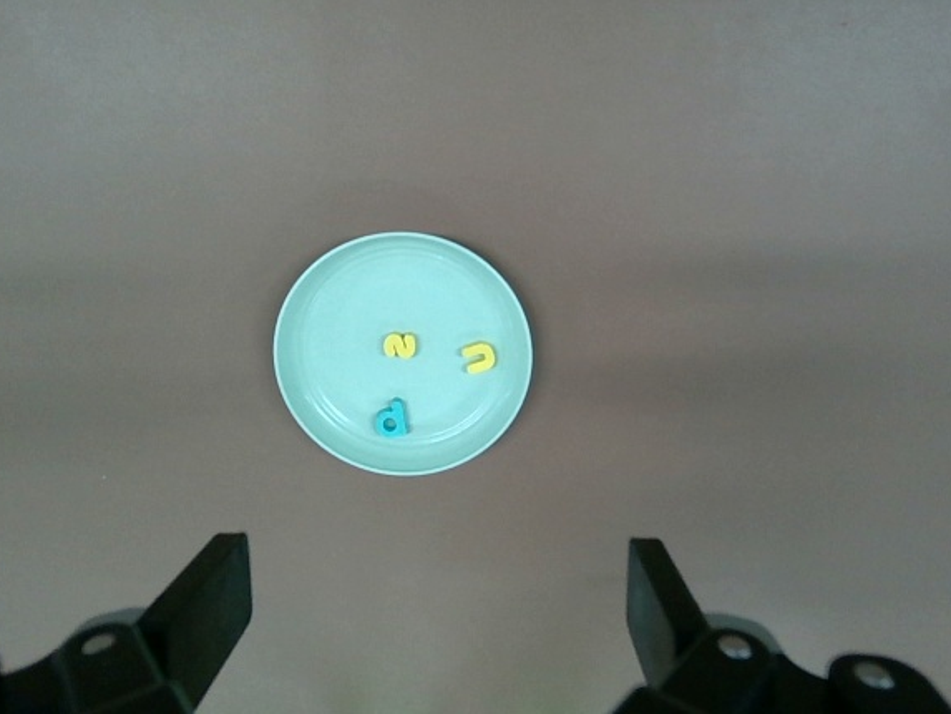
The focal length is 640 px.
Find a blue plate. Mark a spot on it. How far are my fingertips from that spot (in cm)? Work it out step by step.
Where the fingertips would meet: pixel (444, 552), depth ≈ 16.4 cm
Blue plate: pixel (404, 339), depth ≈ 50.8 cm
Ahead = object depth - fingertip depth = 50.8 - 16.4 = 34.4 cm
Right of the fingertips ≈ -5.5 cm
Down from the fingertips ≈ -4.3 cm
Total distance = √(ahead² + right² + down²) = √(34.4² + (-5.5)² + (-4.3)²) = 35.1 cm
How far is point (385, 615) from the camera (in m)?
0.587
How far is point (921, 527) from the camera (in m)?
0.567
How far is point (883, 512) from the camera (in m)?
0.563
